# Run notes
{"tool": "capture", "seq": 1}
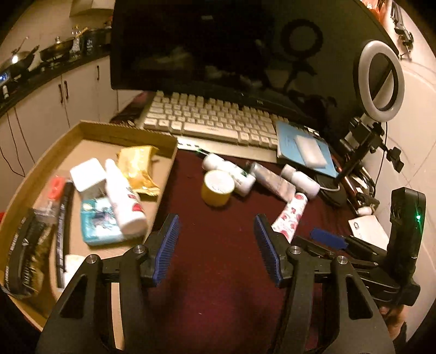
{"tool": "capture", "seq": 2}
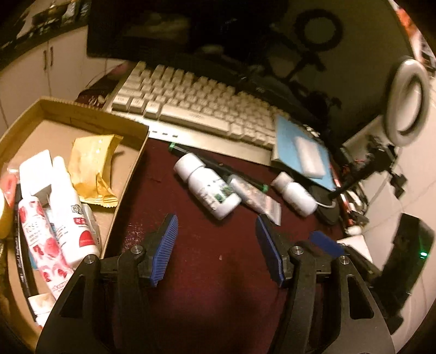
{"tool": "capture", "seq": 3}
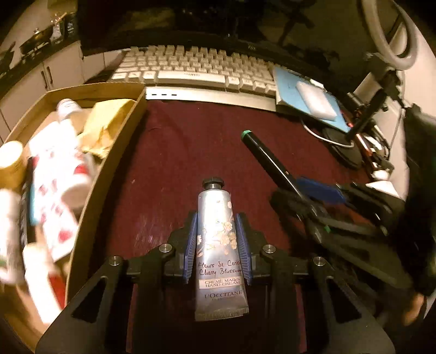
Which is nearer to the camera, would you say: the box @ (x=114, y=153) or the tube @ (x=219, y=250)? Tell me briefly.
The tube, I think.
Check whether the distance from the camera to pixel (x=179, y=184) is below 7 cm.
nope
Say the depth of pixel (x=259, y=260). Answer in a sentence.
That's 7.2 cm.
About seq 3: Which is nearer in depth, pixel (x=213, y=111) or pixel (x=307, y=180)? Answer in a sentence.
Pixel (x=307, y=180) is nearer the lens.
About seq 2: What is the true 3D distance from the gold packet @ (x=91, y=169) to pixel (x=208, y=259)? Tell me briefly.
14.5 cm or so.
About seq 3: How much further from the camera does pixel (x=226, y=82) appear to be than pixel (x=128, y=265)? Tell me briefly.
by 16.9 cm
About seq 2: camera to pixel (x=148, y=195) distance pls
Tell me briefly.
Roughly 17.0 cm.
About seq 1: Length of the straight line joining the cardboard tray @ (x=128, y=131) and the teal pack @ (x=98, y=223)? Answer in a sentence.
They're about 16.0 cm apart.
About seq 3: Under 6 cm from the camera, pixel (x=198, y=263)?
nope
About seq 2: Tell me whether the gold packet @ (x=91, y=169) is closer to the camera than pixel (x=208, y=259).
yep
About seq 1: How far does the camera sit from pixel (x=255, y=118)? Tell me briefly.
About 36.8 cm.
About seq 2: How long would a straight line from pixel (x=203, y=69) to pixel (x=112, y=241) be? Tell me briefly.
About 30.1 cm.
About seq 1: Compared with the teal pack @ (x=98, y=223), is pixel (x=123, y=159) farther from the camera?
yep
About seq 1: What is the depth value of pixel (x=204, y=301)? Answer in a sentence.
I'd say 13.9 cm.
